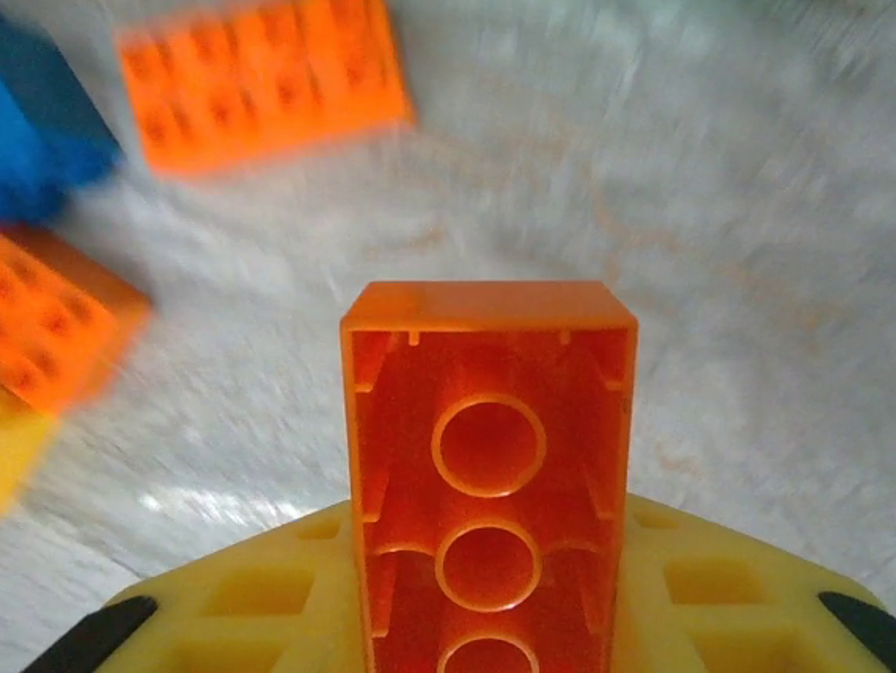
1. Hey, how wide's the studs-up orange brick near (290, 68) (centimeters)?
Roughly 3.4 cm.
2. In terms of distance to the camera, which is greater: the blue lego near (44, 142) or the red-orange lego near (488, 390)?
The blue lego is the farther one.
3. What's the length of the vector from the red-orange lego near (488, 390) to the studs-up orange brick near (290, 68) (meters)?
It's about 0.103 m.
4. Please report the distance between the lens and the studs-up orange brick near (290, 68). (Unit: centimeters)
Roughly 13.8 cm.
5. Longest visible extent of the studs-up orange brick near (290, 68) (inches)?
Roughly 2.5 in.
